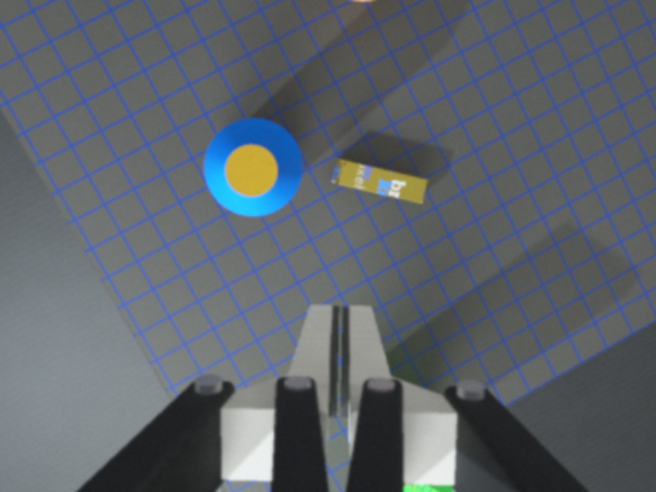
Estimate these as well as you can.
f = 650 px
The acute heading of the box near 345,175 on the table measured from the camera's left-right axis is 13 deg.
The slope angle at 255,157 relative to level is 0 deg.
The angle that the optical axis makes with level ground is 80 deg.
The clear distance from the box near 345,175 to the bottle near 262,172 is 0.035 metres.
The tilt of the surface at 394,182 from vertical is 90 deg.
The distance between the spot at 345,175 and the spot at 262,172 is 0.179 metres.
